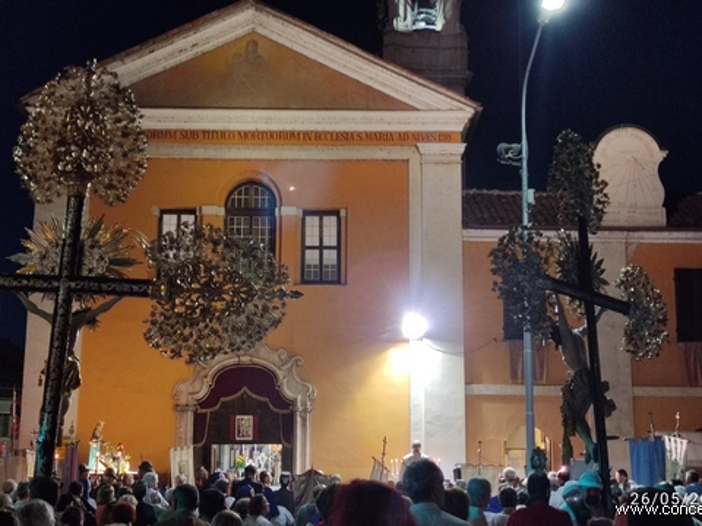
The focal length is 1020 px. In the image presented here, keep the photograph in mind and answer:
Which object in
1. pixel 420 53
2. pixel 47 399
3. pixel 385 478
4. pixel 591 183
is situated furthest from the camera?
pixel 420 53

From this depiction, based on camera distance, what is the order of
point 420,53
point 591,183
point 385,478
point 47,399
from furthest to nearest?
point 420,53, point 385,478, point 591,183, point 47,399

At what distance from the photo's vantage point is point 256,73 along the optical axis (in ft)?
73.7

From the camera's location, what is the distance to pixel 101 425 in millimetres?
20962

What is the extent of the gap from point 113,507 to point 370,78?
15945 millimetres

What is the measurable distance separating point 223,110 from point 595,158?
373 inches

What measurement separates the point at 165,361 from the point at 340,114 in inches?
257

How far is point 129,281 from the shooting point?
7.97m

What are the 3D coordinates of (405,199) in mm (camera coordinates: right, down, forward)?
(1205, -1398, 22365)

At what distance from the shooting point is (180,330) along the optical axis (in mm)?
7932

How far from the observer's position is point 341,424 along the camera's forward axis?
21531mm

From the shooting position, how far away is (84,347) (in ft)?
70.9

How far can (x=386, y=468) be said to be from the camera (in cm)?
2075

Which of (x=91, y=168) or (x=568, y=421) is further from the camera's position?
(x=568, y=421)

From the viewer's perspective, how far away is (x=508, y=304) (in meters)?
11.9

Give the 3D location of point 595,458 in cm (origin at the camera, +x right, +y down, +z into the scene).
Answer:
(271, 216, 1125)

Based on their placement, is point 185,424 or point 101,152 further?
point 185,424

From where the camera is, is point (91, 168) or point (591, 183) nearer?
point (91, 168)

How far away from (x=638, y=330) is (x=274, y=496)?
5463 mm

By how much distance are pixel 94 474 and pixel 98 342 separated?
10.7 feet

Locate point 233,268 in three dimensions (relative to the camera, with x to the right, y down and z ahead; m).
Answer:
(-0.93, 0.04, 8.04)

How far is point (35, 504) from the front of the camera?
21.2 ft

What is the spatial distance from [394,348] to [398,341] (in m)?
0.18
